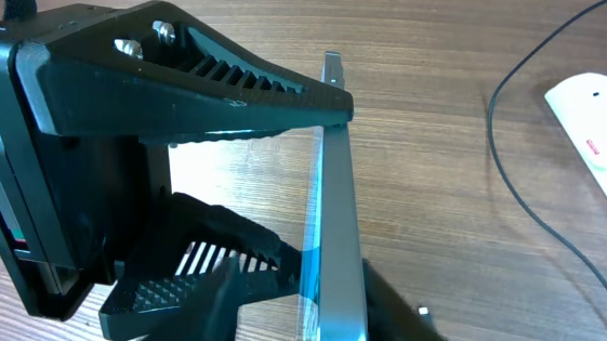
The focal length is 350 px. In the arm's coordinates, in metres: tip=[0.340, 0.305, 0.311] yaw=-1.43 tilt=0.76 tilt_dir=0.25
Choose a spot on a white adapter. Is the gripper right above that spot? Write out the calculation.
White adapter: at (603, 125)
Spot straight below the gripper: (308, 270)
Offset right in the image ≈ 0.291 m
Offset up in the image ≈ 0.138 m
Image right, in the arm's axes = (cos(yaw), sin(yaw)) = (cos(-1.43), sin(-1.43)) = (0.140, -0.990)
Image up, in the arm's axes = (-sin(yaw), cos(yaw)) = (0.990, 0.140)
Move = offset right × image right + offset up × image up = 0.291 × (0.140, -0.990) + 0.138 × (0.990, 0.140) = (0.177, -0.269) m
New position = tip + move = (0.340, 0.305) + (0.177, -0.269) = (0.517, 0.036) m
Length of the move = √(0.177² + (-0.269)²) = 0.322 m
Lined up (within 0.02 m)? 0.322 ≥ 0.02, so no
